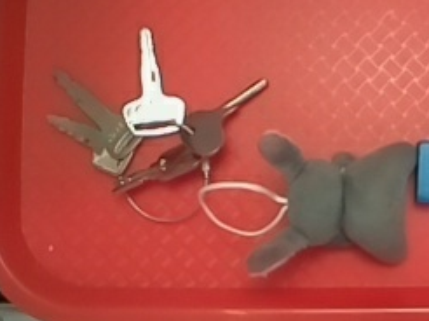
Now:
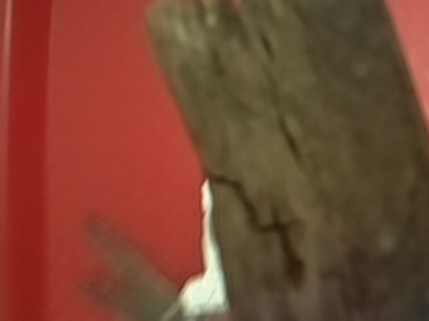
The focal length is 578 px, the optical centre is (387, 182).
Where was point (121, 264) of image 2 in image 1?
[80, 102]
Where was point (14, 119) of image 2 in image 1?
out of view
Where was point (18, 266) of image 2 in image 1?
[3, 104]
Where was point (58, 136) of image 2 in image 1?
[35, 13]
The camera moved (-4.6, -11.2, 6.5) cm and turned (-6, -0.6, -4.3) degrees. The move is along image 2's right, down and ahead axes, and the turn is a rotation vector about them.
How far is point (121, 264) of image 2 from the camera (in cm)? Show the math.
In image 1: (80, 102)
Lens distortion: too large to triangulate
Estimated depth ≈ 21.3 cm
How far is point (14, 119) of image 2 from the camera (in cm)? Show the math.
In image 1: out of view, so can't triangulate
Estimated depth ≈ 19.9 cm
